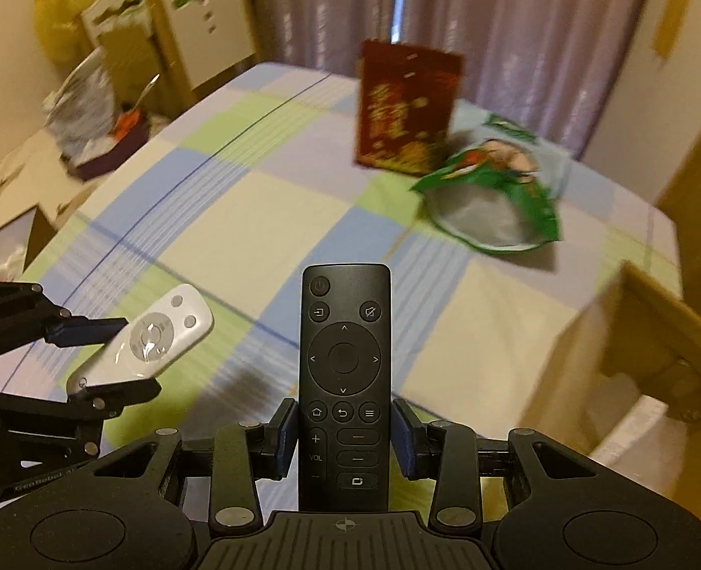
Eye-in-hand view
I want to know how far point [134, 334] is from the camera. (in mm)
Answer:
Its depth is about 207mm.
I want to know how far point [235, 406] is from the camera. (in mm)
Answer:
Its depth is about 279mm.
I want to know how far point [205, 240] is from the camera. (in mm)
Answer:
Its depth is about 374mm.
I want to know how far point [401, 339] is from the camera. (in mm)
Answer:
Its depth is about 315mm.
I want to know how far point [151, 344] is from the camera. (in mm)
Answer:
Its depth is about 205mm.
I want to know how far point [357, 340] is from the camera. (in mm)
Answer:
Its depth is about 128mm.
